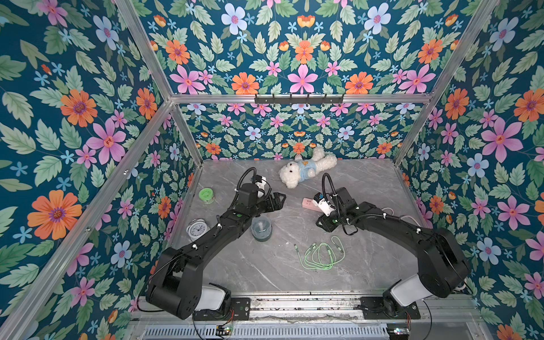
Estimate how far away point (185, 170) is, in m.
1.14
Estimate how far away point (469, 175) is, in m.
0.79
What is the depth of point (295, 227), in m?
0.96
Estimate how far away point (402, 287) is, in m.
0.59
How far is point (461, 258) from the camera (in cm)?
46.4
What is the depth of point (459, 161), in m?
0.83
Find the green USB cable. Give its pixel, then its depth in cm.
(321, 256), 87.7 cm
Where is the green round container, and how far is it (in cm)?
(206, 194), 102.0 cm
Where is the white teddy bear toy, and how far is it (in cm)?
(291, 173), 106.1 cm
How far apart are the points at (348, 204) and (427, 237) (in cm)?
25.6
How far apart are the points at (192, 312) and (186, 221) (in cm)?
61.7
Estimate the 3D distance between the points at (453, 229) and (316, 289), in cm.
62.5
